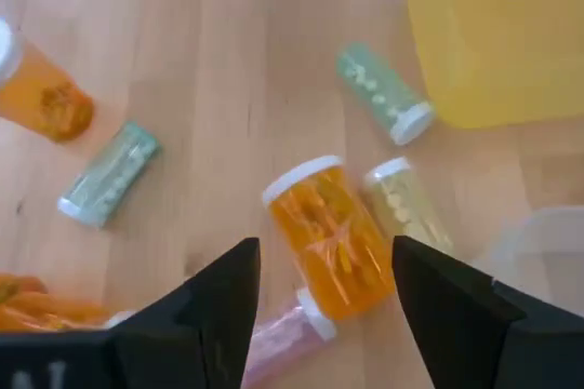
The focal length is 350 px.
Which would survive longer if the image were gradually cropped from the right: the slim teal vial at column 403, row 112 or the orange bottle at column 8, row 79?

the orange bottle

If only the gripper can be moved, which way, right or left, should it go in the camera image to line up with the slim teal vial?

right

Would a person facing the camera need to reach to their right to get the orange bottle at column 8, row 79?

yes

